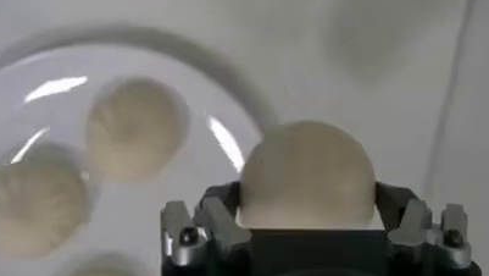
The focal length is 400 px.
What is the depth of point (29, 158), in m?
0.379
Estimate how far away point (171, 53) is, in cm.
41.7
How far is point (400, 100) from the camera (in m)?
0.492
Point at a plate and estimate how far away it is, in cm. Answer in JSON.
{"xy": [14, 117], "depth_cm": 37.4}
